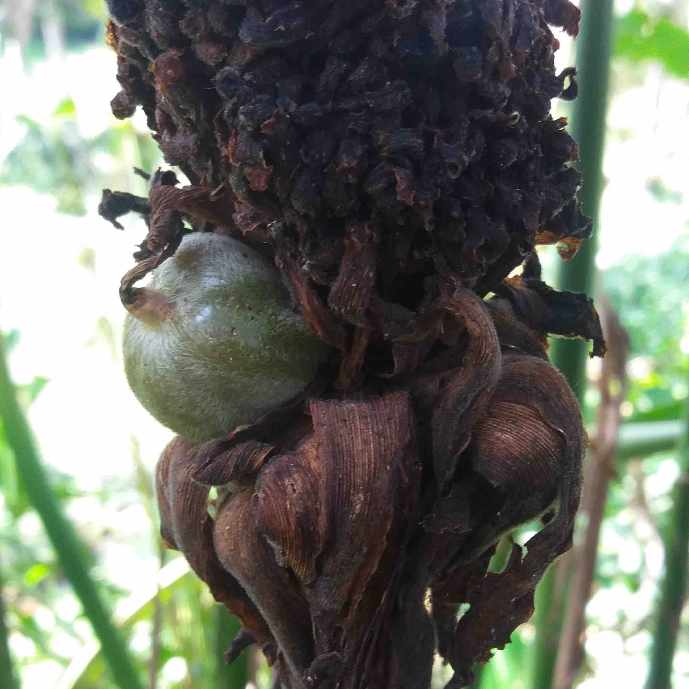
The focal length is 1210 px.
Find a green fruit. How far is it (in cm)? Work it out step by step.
Location: (215, 339)
Opposite edges: (205, 439), (227, 239)
Span in pixels = √((227 − 205)² + (439 − 239)²) = 201 px
Actual span ≈ 2.7 cm
Distance from the camera = focal length × actual span ÷ span in pixels = 1210 × 2.7 ÷ 201 = 16.3 cm
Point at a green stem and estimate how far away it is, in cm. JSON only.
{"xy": [46, 500], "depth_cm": 25.4}
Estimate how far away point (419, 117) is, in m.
0.152
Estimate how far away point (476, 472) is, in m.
0.158
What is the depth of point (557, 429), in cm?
15.7
